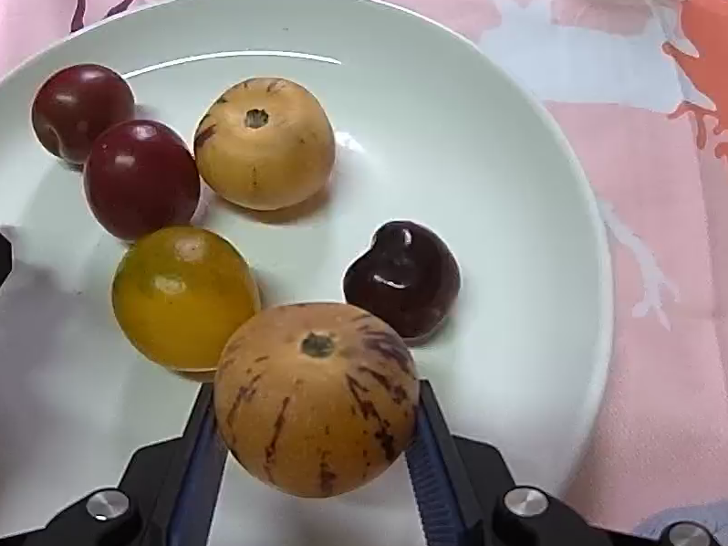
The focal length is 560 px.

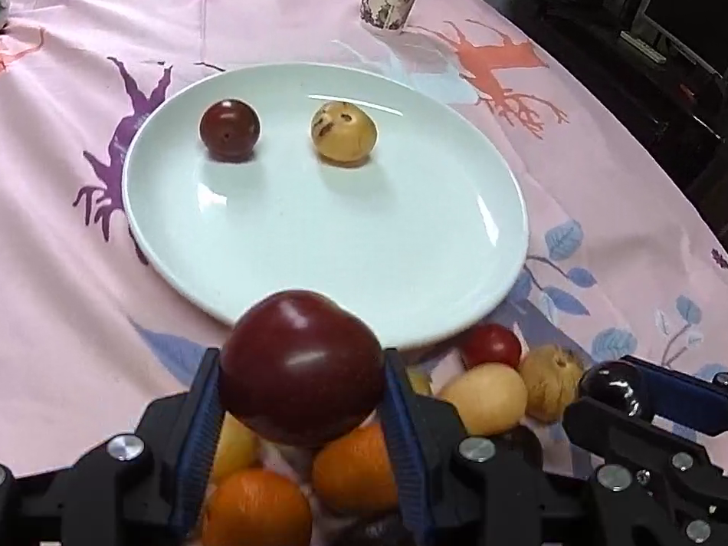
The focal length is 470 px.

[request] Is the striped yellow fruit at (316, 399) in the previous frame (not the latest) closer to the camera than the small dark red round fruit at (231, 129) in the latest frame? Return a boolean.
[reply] true
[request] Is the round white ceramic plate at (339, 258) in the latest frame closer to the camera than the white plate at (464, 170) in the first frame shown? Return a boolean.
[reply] false
